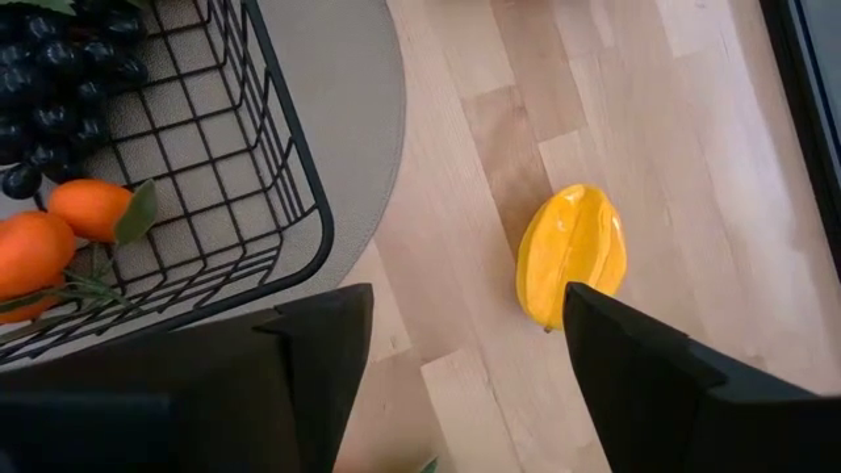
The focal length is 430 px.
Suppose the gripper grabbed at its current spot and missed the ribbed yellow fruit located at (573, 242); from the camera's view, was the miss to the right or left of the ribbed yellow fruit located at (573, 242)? left
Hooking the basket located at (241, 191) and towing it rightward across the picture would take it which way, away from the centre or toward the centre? toward the centre
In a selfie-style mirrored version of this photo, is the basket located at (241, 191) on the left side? no
